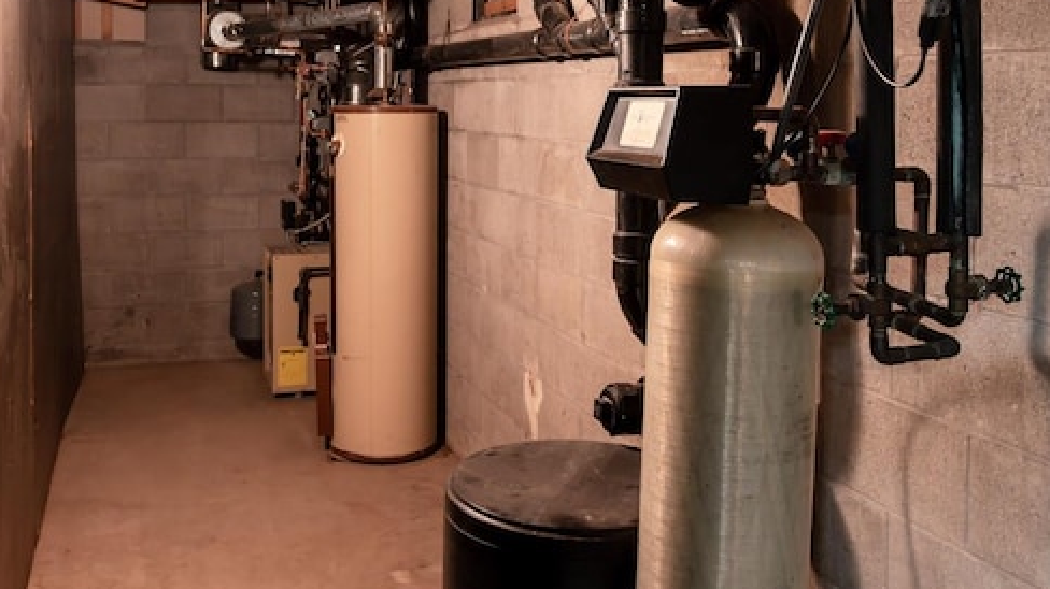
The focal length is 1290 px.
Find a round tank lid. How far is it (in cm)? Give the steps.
Position in the image: (551, 484)
Edge pixels: (448, 482), (637, 489)
Size in pixels = √((637 − 448)² + (489 − 482)²) = 189 px
Physical size ≈ 39.2 cm
Distance from the camera = focal length × physical size / size in pixels = 1290 × 39.2 / 189 = 267.6 cm
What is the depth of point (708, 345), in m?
2.223
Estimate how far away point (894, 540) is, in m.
2.665
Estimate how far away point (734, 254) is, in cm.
221.7
